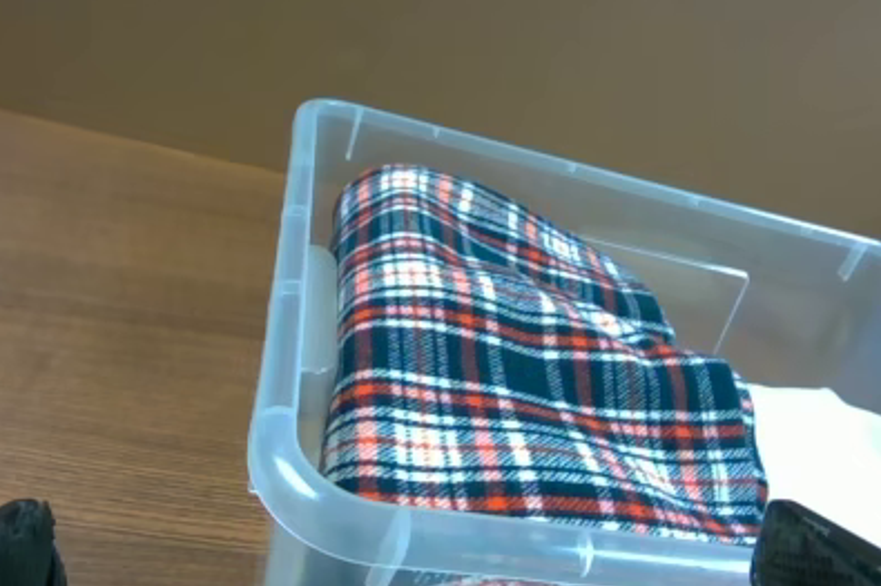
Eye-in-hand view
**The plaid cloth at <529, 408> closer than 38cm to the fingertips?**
yes

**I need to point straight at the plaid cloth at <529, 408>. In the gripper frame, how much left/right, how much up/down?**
right by 4.0cm, down by 7.6cm

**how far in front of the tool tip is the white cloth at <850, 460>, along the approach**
20.5cm

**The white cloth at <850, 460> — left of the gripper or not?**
no

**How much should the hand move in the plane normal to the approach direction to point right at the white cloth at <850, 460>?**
right by 21.3cm, down by 16.0cm

